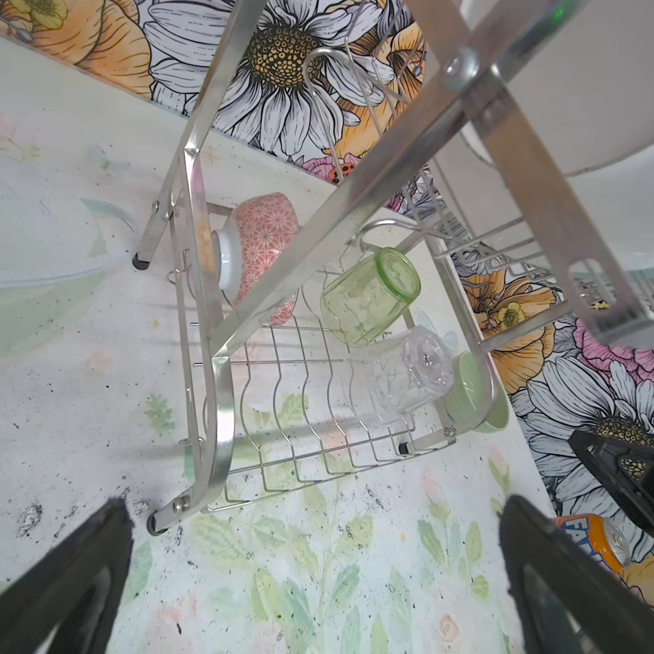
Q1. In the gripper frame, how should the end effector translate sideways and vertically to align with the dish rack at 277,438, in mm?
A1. 38 millimetres left / 200 millimetres down.

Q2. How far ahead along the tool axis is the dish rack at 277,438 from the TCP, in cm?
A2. 23.0 centimetres.

